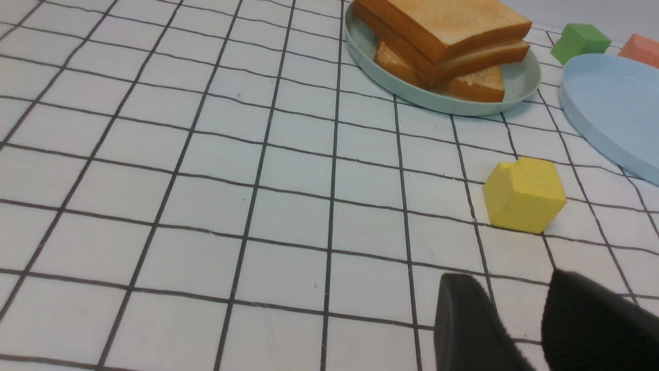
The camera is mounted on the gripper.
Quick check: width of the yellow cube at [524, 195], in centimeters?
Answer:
A grasp on the yellow cube at [524, 195] requires a jaw opening of about 5.4 centimeters.
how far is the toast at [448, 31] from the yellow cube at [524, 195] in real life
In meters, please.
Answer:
The distance of the yellow cube at [524, 195] from the toast at [448, 31] is about 0.150 meters.
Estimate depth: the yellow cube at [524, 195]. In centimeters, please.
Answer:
In this image, the depth of the yellow cube at [524, 195] is roughly 28.1 centimeters.
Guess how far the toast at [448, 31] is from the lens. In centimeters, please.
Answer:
Measured from the camera, the toast at [448, 31] is 35.9 centimeters away.
